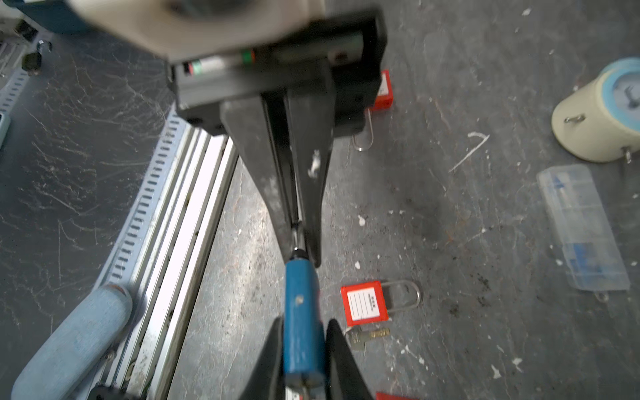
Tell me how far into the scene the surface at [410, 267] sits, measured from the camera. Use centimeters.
around 26.9 centimeters
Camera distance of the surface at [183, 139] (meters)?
around 0.356 meters
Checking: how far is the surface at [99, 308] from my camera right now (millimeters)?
around 275 millimeters
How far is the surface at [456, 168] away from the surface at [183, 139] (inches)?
around 15.6 inches
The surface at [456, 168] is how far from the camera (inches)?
around 11.4 inches
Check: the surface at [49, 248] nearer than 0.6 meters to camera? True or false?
true
